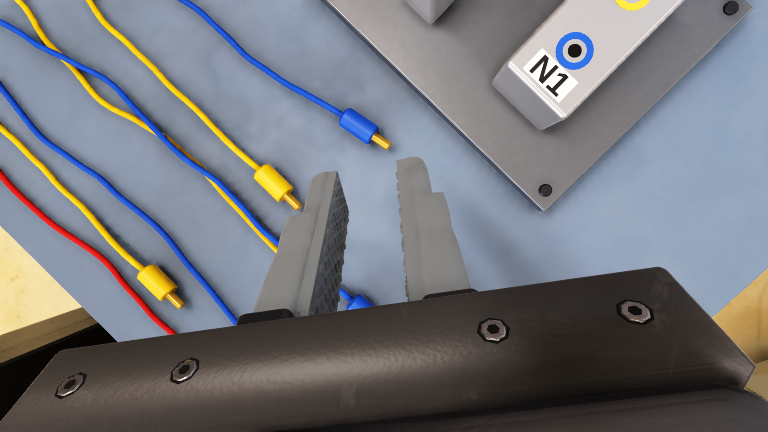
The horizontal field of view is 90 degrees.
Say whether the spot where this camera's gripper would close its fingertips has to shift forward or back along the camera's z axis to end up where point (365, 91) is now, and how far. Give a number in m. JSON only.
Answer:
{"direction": "forward", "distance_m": 0.105}

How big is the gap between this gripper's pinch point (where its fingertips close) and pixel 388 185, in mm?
109

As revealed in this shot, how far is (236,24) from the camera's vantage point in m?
0.261

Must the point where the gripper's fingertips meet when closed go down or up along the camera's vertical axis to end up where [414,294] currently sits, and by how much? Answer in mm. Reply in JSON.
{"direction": "down", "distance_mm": 29}

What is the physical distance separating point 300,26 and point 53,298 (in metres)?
1.468

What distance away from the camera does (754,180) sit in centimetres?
24.3

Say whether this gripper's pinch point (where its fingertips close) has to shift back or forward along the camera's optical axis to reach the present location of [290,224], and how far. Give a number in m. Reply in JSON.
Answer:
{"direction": "back", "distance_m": 0.033}

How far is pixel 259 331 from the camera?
0.067 m

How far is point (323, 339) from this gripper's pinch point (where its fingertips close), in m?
0.095

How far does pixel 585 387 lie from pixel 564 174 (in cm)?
21.5

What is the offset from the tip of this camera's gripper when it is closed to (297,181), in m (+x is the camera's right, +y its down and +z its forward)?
(-0.055, -0.012, 0.112)

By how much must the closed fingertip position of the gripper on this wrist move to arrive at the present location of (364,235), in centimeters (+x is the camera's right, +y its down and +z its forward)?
(-0.9, 2.5, 11.1)

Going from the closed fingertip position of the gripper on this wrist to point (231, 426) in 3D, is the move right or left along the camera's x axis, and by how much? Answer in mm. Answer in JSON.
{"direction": "left", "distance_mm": 16}

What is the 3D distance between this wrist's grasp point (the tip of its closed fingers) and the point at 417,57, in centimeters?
12.9

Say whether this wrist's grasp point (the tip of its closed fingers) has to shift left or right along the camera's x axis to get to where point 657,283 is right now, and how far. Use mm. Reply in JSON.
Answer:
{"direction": "right", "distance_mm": 48}

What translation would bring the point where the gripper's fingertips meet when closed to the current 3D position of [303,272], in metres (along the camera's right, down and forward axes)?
(-0.016, 0.026, -0.054)

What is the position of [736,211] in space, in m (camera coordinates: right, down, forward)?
(0.226, -0.003, 0.245)

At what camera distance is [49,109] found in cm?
27.5

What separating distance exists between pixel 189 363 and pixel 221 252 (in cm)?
22.4

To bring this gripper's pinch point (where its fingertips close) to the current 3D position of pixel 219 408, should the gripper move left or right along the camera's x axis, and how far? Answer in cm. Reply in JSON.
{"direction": "left", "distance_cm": 1.9}
